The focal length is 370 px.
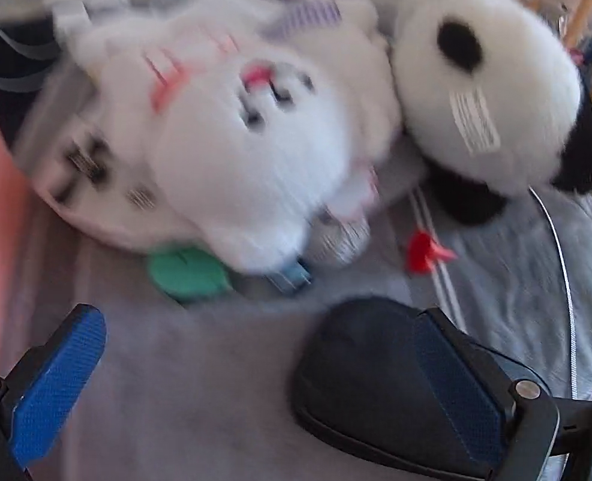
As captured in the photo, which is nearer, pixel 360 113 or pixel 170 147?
pixel 170 147

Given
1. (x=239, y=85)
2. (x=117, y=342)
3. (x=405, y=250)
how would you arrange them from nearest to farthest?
(x=239, y=85)
(x=117, y=342)
(x=405, y=250)

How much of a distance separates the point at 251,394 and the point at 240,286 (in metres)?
0.083

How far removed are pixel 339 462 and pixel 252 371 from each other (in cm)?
9.0

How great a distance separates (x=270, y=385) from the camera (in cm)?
24.2

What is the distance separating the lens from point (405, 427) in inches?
8.23

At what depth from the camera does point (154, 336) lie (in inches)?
9.70

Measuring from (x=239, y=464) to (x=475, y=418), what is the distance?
19.0 cm

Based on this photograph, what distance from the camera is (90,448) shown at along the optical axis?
0.639ft

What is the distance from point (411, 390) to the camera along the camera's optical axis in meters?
0.223

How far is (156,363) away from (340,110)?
0.692ft

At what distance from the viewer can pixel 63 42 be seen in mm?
360

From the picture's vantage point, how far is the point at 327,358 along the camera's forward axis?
0.743 ft

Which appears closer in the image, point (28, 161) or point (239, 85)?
point (239, 85)

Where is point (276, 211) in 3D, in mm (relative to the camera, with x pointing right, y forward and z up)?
(-11, 206, 16)

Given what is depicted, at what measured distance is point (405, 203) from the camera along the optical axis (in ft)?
1.142

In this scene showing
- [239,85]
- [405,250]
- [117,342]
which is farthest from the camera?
[405,250]

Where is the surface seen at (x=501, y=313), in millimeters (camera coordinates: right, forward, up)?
(189, 299, -71)

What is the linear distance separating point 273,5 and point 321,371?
0.489 meters

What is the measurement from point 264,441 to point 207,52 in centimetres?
26.6

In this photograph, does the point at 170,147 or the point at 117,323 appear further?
the point at 117,323

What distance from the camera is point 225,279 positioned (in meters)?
0.265

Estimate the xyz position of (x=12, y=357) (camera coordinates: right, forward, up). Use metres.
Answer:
(-0.208, 0.208, -0.095)
